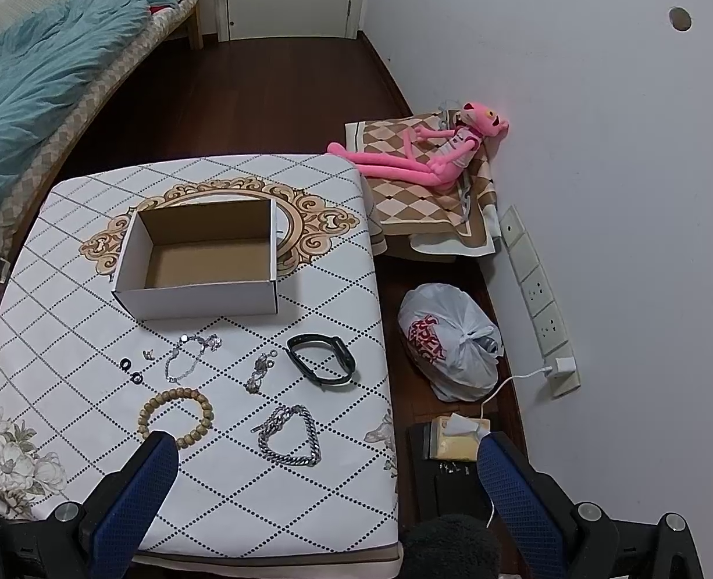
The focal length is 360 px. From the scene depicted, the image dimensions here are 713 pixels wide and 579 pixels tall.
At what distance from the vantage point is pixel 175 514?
0.893ft

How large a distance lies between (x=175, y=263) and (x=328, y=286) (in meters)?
0.202

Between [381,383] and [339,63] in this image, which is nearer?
[381,383]

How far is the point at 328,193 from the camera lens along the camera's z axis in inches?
20.74

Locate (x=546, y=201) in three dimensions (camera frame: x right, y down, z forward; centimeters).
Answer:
(40.4, -19.6, 67.4)

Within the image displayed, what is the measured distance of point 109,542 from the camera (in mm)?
51

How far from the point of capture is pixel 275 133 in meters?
1.328

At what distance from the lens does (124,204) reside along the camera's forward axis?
1.548 ft

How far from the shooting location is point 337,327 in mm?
413

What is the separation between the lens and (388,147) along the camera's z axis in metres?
0.975

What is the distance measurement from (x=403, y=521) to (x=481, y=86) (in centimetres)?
113.0

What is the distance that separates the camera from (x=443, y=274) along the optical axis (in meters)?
1.017

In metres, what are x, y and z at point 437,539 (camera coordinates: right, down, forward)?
(0.097, 0.274, 0.322)

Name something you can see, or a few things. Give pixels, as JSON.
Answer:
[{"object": "heavy silver chain bracelet", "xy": [290, 438]}]

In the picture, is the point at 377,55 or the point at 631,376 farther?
the point at 377,55

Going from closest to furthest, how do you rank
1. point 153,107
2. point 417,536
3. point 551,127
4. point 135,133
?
1. point 417,536
2. point 551,127
3. point 135,133
4. point 153,107

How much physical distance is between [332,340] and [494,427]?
625mm

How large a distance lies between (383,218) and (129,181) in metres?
0.556
